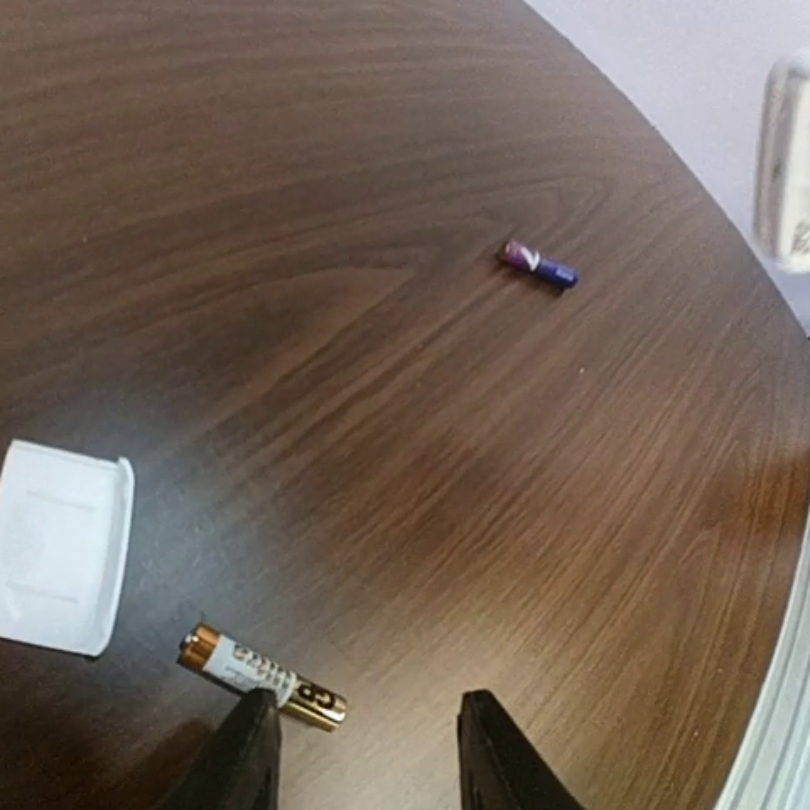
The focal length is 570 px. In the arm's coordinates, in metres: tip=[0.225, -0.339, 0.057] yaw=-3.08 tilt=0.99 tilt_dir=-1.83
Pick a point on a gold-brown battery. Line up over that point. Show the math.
Gold-brown battery: at (211, 653)
Going straight down, the gripper lands at: (299, 710)
Gap right in the picture ≈ -0.022 m
Gap up in the picture ≈ 0.012 m
Picture right, in the arm's axes = (cos(yaw), sin(yaw)) = (cos(-3.08), sin(-3.08)) = (-0.998, -0.062)
Picture up, in the arm's axes = (-sin(yaw), cos(yaw)) = (0.062, -0.998)
Move = gap right · picture right + gap up · picture up = -0.022 · (-0.998, -0.062) + 0.012 · (0.062, -0.998) = (0.023, -0.011) m
New position = tip + move = (0.225, -0.339) + (0.023, -0.011) = (0.248, -0.350) m
Length of the move = √(0.023² + (-0.011)²) = 0.025 m
Already lined up (within 0.02 m)? 0.025 ≥ 0.02, so no
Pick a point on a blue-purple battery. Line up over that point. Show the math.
Blue-purple battery: at (515, 253)
Going straight down, the gripper lands at: (299, 710)
Gap right in the picture ≈ 0.092 m
Gap up in the picture ≈ 0.186 m
Picture right, in the arm's axes = (cos(yaw), sin(yaw)) = (cos(-3.08), sin(-3.08)) = (-0.998, -0.062)
Picture up, in the arm's axes = (-sin(yaw), cos(yaw)) = (0.062, -0.998)
Move = gap right · picture right + gap up · picture up = 0.092 · (-0.998, -0.062) + 0.186 · (0.062, -0.998) = (-0.080, -0.191) m
New position = tip + move = (0.225, -0.339) + (-0.080, -0.191) = (0.145, -0.530) m
Length of the move = √((-0.080)² + (-0.191)²) = 0.207 m
Already lined up (within 0.02 m)? 0.207 ≥ 0.02, so no
